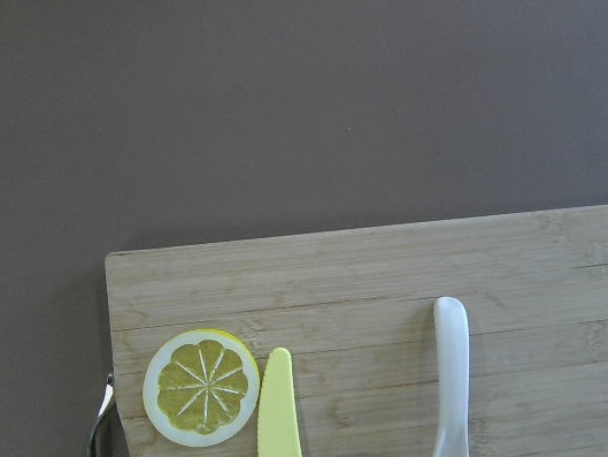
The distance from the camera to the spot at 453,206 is 0.31 m.
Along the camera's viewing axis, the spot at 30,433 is 0.29 m out.
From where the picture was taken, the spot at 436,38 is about 0.32 m away.
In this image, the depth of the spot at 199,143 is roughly 0.31 m.
